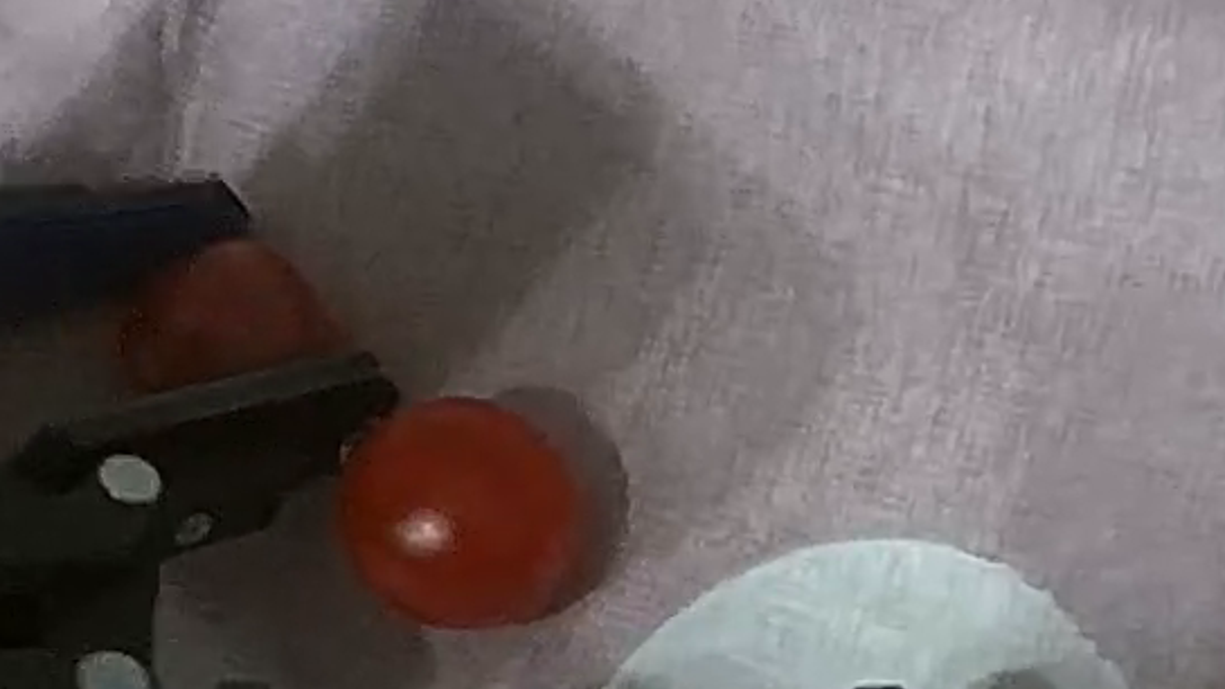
Input: To pick up the red tomato at (458, 503), how wide is it across?
Output: 0.029 meters
Input: depth of the red tomato at (458, 503)
Output: 0.157 meters
